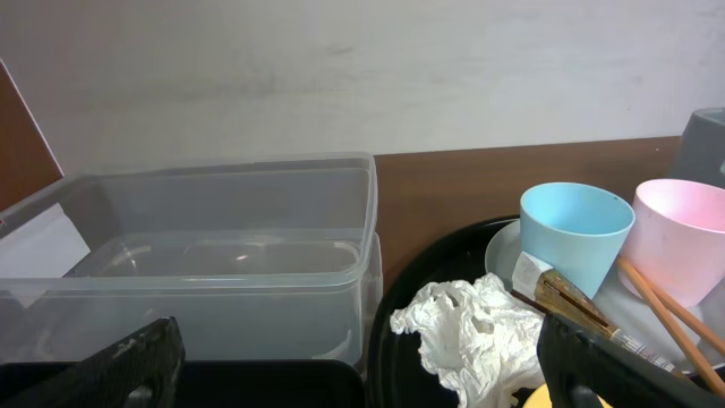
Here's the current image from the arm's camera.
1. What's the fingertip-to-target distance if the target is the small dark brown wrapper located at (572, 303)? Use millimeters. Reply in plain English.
About 215 mm straight-line.
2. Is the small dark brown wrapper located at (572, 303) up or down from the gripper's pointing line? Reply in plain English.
Move the gripper down.
